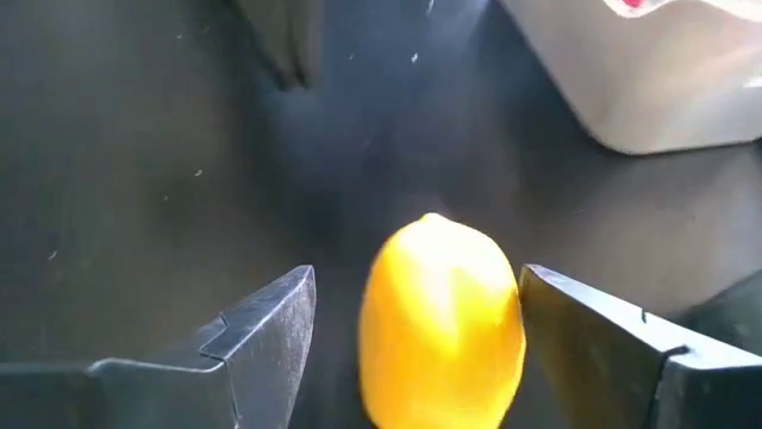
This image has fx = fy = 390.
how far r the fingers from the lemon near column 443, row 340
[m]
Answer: 0.018 m
